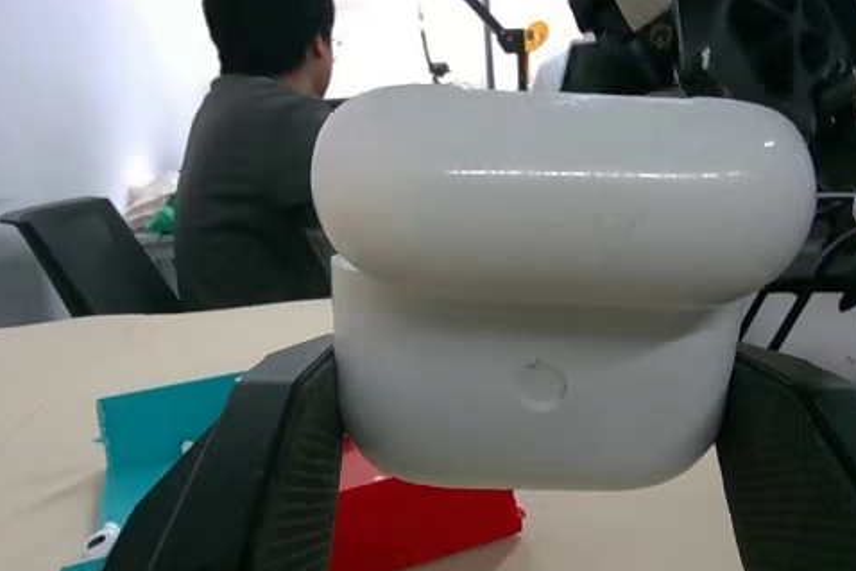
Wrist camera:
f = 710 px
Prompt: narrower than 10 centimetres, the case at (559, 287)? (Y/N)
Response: Y

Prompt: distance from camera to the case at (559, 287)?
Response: Around 3.0 inches.

